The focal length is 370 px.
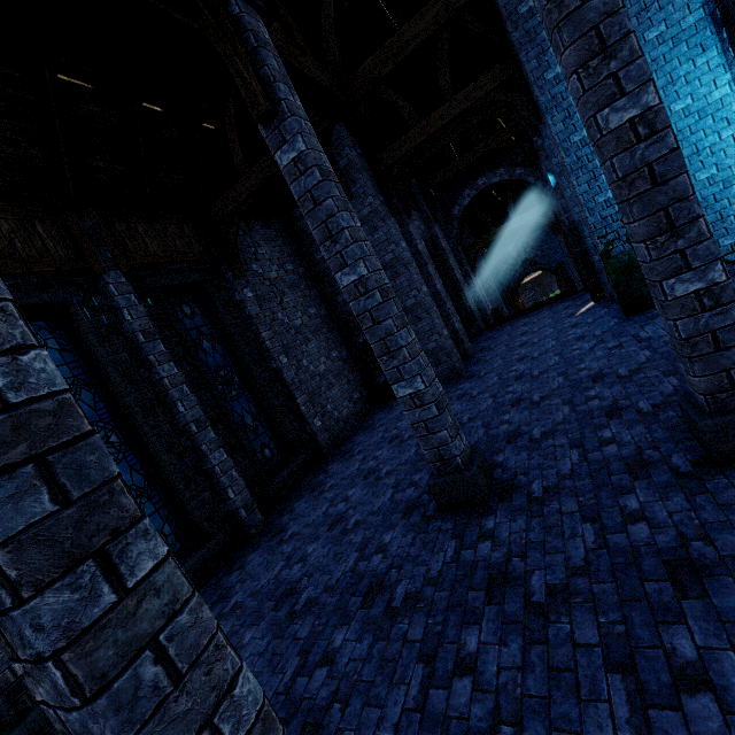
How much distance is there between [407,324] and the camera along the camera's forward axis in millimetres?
4930

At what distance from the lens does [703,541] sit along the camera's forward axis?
9.95 feet

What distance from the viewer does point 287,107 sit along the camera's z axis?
4348 millimetres

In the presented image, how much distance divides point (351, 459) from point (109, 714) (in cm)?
781

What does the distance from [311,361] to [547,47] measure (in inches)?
367

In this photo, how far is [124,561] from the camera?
4.73 feet

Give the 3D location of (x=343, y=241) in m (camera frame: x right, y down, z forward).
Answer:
(-0.29, -1.56, 4.55)

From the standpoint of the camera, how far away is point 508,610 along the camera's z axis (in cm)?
329

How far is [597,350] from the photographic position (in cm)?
805

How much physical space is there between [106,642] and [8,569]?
16.5 inches

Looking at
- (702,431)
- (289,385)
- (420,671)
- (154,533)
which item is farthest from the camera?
(289,385)

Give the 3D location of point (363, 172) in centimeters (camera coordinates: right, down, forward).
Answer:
(-12, -558, 1054)

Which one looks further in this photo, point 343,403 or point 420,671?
point 343,403

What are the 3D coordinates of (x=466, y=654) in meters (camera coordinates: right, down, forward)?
(0.84, 2.41, 3.10)

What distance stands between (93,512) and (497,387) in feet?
28.0

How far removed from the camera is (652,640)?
256cm

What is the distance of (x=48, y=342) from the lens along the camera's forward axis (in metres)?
6.05

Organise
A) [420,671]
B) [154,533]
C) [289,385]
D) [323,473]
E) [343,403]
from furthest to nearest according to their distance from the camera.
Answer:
[343,403] → [289,385] → [323,473] → [420,671] → [154,533]

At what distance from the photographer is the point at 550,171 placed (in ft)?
44.2

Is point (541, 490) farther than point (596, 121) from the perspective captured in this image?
Yes

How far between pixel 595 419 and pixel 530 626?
11.4 feet

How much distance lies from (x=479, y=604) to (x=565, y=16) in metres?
5.30

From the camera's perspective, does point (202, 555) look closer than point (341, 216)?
No
